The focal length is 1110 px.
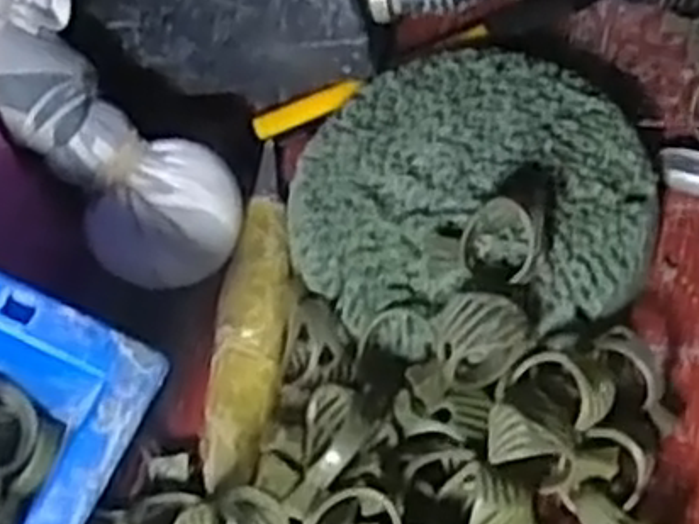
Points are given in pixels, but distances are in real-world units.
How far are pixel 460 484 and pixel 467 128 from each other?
0.106m

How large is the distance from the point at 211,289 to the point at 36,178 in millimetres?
57

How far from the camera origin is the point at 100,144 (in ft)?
1.041

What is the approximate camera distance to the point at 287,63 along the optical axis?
35.2cm

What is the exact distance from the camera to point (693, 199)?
1.069 ft

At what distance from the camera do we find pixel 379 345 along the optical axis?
304 mm

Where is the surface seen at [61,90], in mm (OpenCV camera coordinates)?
(-77, -47, 310)

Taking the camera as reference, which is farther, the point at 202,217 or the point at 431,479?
the point at 202,217

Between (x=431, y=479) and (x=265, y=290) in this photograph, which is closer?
(x=431, y=479)

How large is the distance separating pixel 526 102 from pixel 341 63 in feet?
0.198

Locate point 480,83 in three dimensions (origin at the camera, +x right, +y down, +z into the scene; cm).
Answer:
(4.1, -5.4, 33.3)

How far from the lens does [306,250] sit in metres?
0.317

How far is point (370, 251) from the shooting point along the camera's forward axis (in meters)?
0.308

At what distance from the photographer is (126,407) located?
25.5 centimetres

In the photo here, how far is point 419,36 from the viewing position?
369 millimetres

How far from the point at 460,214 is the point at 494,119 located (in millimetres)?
36

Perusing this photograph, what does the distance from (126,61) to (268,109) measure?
0.046 meters

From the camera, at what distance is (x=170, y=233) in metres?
0.318

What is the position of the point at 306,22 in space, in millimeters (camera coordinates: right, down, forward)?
(-12, -72, 333)

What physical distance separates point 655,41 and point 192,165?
159 millimetres
